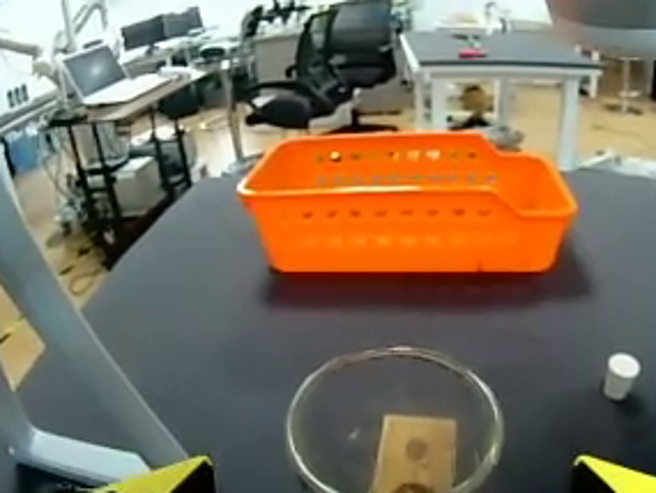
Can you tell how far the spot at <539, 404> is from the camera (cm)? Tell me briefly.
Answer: Seen from the camera, the spot at <539, 404> lies at a depth of 28.6cm.
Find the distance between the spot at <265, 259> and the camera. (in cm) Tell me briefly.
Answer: The camera sees the spot at <265, 259> at a depth of 49.1cm.
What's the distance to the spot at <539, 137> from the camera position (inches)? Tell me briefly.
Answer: The camera sees the spot at <539, 137> at a depth of 117.3in.
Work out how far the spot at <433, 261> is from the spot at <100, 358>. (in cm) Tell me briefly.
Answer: The spot at <433, 261> and the spot at <100, 358> are 29.7cm apart.
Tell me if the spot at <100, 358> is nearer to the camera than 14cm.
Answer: No
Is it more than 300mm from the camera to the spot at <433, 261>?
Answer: Yes
